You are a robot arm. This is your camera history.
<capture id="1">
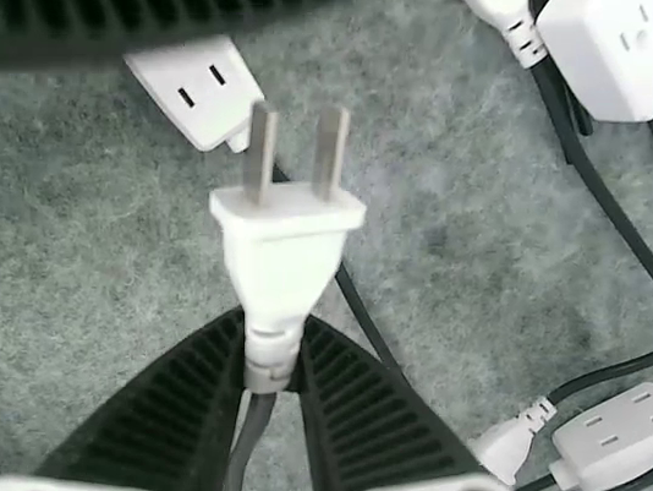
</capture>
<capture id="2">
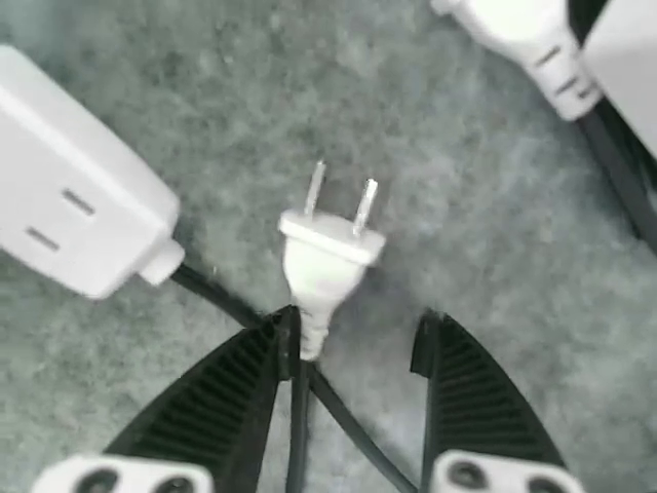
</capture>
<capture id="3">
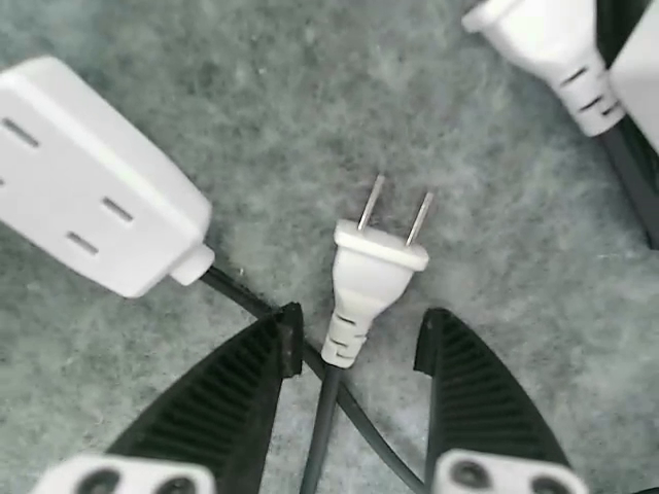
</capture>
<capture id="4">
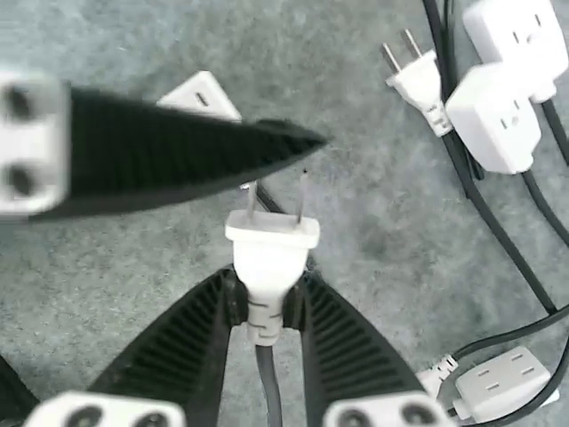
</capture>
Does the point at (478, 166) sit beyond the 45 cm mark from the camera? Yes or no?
no
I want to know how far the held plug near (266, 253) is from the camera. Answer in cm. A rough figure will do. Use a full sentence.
The depth at the held plug near (266, 253) is 12 cm.
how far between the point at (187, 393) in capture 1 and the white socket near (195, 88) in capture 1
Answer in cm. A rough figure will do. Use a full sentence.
The segment joining the point at (187, 393) in capture 1 and the white socket near (195, 88) in capture 1 has a length of 10 cm.
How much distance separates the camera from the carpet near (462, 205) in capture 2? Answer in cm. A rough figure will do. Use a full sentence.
The carpet near (462, 205) in capture 2 sits 11 cm from the camera.
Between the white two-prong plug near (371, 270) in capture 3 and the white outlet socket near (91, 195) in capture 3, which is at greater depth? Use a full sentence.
Seen from the camera, of the white two-prong plug near (371, 270) in capture 3 and the white outlet socket near (91, 195) in capture 3 the further one is the white two-prong plug.
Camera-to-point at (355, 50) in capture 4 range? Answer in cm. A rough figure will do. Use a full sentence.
Seen from the camera, the point at (355, 50) in capture 4 lies at a depth of 20 cm.
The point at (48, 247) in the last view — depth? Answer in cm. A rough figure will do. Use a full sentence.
The estimated depth of the point at (48, 247) in the last view from the camera is 21 cm.
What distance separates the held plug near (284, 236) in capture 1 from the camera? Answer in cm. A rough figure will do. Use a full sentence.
The distance between the lens and the held plug near (284, 236) in capture 1 is 10 cm.
